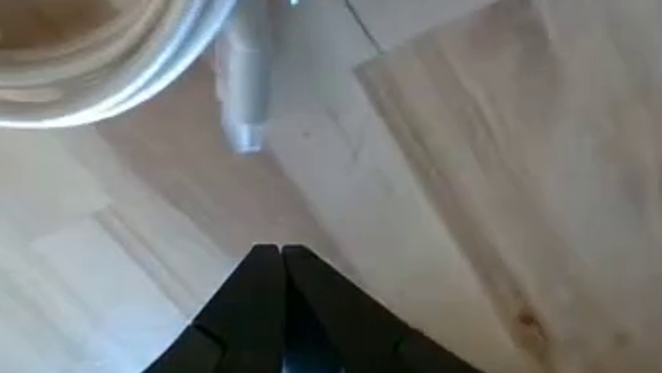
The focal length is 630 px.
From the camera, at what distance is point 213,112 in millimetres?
176

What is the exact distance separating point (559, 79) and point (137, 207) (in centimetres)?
12.6

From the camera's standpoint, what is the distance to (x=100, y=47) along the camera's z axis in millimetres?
153

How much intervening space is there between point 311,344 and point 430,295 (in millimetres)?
138

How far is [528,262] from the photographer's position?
0.201m

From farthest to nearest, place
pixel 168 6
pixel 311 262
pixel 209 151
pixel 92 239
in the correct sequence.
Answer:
pixel 92 239 > pixel 209 151 > pixel 168 6 > pixel 311 262

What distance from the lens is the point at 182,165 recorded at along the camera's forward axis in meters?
0.187

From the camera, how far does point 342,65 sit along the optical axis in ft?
0.543

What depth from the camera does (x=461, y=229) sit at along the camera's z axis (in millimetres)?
195

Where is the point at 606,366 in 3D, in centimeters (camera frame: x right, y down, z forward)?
(8.9, 5.9, 22.6)

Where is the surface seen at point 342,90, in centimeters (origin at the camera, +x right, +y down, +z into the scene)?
(0.2, -2.5, 17.0)

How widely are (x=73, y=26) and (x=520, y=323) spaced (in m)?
0.165

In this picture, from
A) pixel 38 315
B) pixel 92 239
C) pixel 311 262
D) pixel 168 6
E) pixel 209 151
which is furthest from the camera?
pixel 38 315

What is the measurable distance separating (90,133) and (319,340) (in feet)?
0.432

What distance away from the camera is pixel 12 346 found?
24.7cm

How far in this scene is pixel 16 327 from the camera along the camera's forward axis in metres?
0.239

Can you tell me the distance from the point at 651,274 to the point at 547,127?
6.1cm

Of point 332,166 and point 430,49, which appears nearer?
point 430,49

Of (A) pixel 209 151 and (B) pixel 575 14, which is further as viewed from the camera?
(A) pixel 209 151

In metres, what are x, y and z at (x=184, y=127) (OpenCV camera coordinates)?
(-0.043, -0.017, 0.179)

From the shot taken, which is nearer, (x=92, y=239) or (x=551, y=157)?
(x=551, y=157)

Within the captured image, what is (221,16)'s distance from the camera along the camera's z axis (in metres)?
0.139
